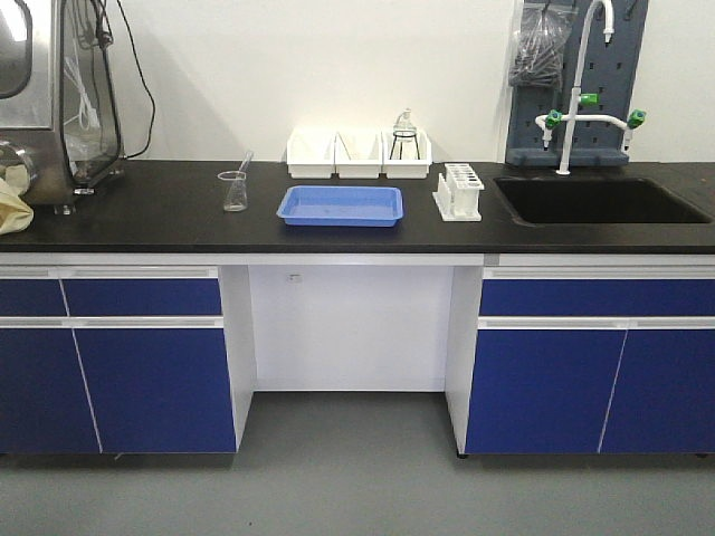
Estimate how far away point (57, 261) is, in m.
1.376
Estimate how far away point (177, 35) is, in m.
1.839
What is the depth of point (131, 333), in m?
1.482
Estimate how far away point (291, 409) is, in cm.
194.6
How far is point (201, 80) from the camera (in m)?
1.897
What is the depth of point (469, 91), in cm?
188.4
